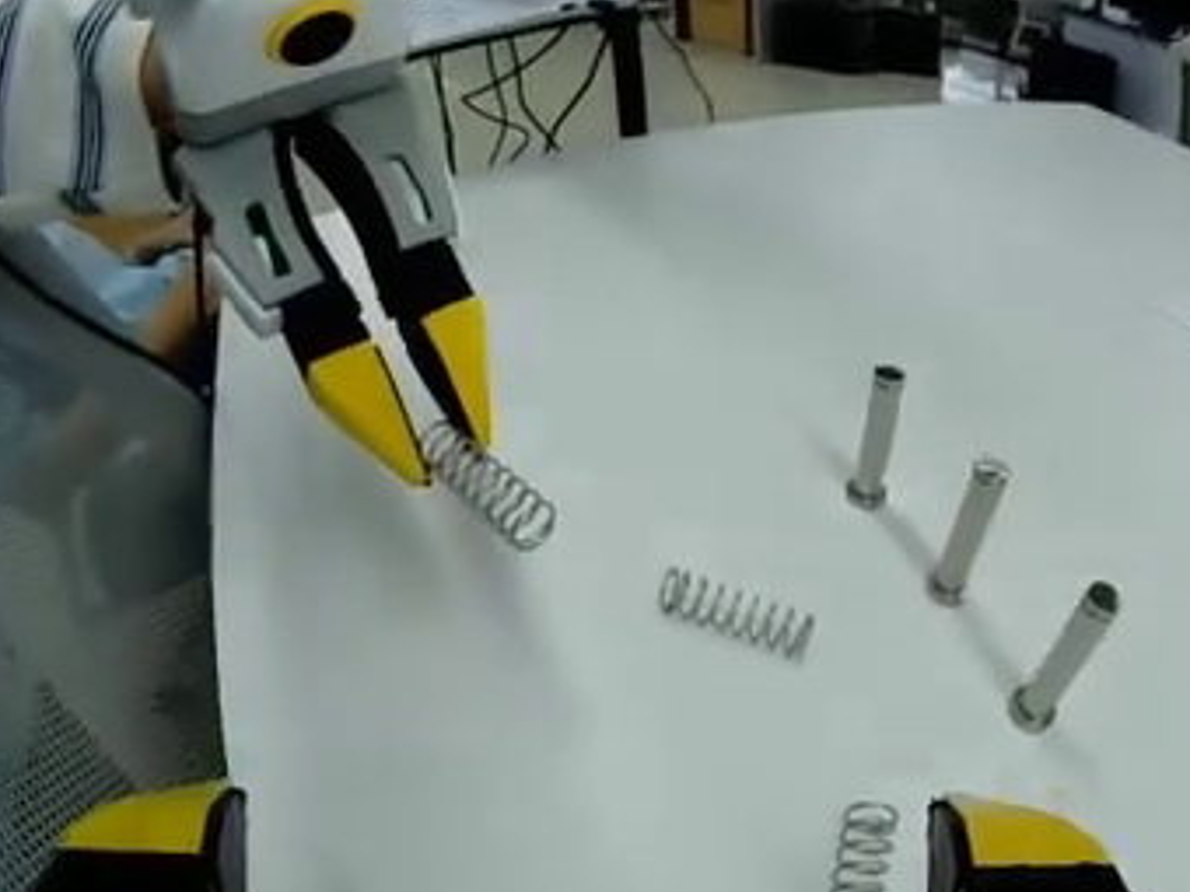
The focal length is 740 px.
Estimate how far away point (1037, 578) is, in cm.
23.9
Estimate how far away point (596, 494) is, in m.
0.297
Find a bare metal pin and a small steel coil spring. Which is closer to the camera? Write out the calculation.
Bare metal pin: at (1037, 697), depth ≈ 19.1 cm
Small steel coil spring: at (733, 610), depth ≈ 24.6 cm
Depths: 19.1 < 24.6
Closer: bare metal pin
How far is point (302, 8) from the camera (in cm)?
15.4
